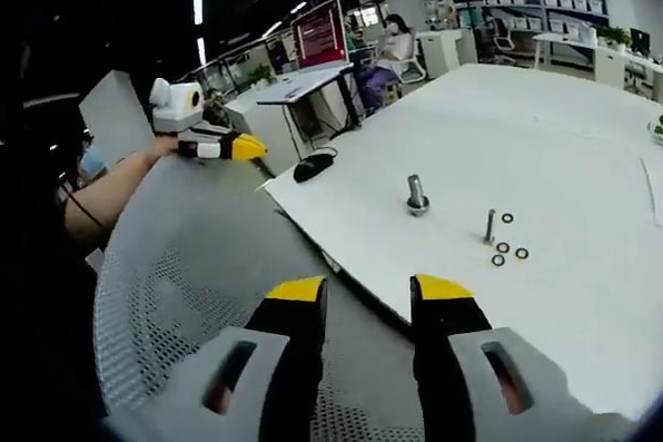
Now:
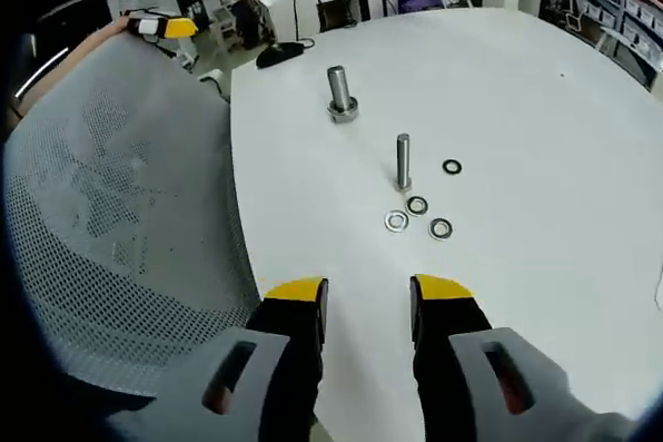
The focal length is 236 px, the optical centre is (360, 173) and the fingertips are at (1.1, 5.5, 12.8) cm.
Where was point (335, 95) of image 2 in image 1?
[413, 197]
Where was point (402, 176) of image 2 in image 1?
[489, 235]
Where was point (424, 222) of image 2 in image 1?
[511, 254]
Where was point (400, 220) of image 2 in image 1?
[499, 259]
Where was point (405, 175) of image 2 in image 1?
[491, 233]
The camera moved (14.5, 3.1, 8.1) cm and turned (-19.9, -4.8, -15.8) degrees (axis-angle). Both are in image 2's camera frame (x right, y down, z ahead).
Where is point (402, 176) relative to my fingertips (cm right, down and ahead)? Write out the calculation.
Same point in image 1: (489, 235)
Lens distortion: too large to triangulate
Depth ≈ 19.5 cm
Right of the camera = (x - centre x) × depth / focal length = (402 - 360) × 19.5 / 236 = 3.5 cm
Down from the camera = (y - centre y) × depth / focal length = (176 - 173) × 19.5 / 236 = 0.2 cm
From the fingertips = (right, down, depth) - fingertips = (3.5, 0.2, 19.5) - (1.1, 5.5, 12.8) = (2.4, -5.3, 6.7) cm
Between the fingers? no
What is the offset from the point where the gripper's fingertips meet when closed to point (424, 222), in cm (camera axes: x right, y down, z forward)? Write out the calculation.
Same point in image 1: (511, 254)
Lens distortion: too large to triangulate
Depth ≈ 18.6 cm
Right of the camera ≈ 5.3 cm
Down from the camera ≈ 4.0 cm
From the fingertips = (right, down, depth) - fingertips = (5.3, 4.0, 18.6) - (1.1, 5.5, 12.8) = (4.2, -1.5, 5.8) cm
Between the fingers? no
